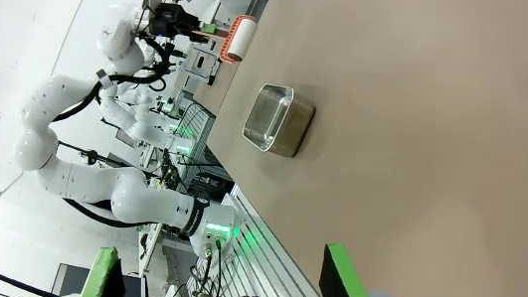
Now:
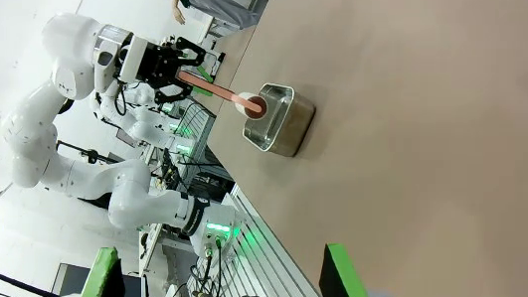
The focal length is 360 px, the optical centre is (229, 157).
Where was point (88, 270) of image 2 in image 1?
[87, 270]
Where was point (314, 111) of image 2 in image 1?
[314, 111]
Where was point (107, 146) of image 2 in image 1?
[107, 146]
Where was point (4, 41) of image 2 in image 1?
[4, 41]
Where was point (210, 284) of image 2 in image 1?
[210, 284]
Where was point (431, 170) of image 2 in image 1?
[430, 169]
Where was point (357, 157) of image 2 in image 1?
[357, 157]
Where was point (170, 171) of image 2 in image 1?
[170, 171]
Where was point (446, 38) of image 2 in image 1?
[446, 37]
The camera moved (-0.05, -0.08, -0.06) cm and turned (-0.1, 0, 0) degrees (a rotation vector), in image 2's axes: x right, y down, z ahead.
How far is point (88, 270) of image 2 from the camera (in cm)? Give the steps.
Same point in image 1: (87, 270)
Lens distortion: too large to triangulate
Depth by eye ≈ 135.3 cm
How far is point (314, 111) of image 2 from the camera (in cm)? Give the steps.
Same point in image 1: (314, 111)
Lens distortion: small
Without the rotation = (314, 111) rotated by (0.1, 0, 0) degrees = (314, 110)
Parallax in y = 110 - 111 = -1 px, too small to triangulate
Depth by eye ≈ 63.8 cm
